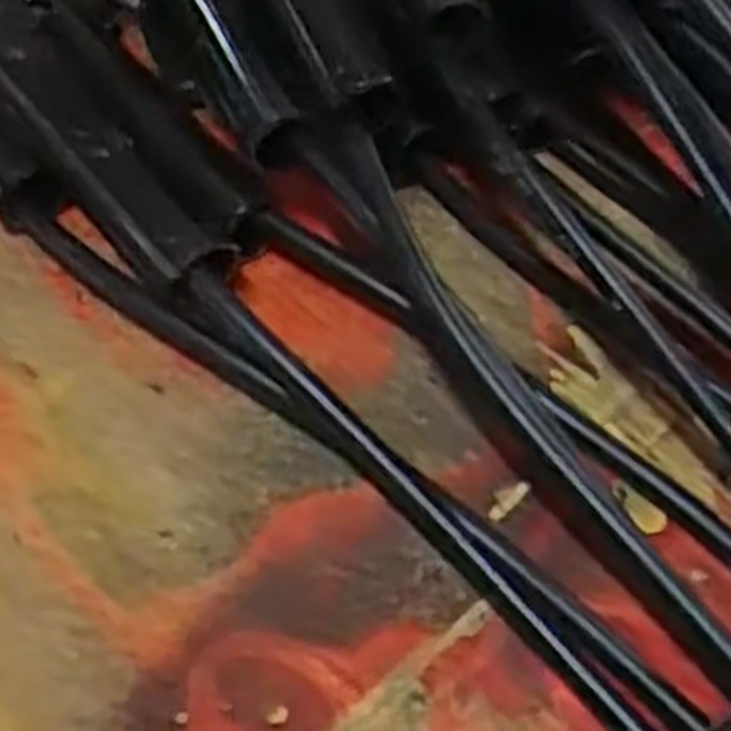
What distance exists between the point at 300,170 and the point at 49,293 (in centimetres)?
9.7

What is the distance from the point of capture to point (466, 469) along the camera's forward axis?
383mm

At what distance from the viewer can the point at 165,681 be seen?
1.140ft

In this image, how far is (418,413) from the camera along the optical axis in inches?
15.52

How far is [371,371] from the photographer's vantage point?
1.317 ft

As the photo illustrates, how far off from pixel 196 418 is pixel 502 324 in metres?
0.109

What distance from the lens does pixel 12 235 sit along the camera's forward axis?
1.384 ft

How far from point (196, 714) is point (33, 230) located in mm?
175

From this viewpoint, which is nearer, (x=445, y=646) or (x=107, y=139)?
(x=445, y=646)

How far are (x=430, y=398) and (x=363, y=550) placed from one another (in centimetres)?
5.8

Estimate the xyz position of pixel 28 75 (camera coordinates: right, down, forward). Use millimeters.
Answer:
(-115, -99, 407)

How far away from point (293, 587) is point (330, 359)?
0.255 ft

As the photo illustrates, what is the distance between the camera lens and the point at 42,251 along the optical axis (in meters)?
0.419

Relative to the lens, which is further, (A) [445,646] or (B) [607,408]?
(B) [607,408]

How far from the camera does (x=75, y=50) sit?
1.358 ft

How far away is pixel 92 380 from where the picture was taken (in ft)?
1.297

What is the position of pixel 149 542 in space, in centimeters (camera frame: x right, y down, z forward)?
(-6.4, 5.2, 36.9)

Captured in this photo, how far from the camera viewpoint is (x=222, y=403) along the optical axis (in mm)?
393

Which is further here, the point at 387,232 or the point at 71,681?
the point at 387,232

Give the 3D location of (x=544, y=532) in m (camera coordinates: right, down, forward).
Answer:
(0.054, 0.050, 0.371)

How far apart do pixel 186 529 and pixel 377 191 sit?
4.81 inches
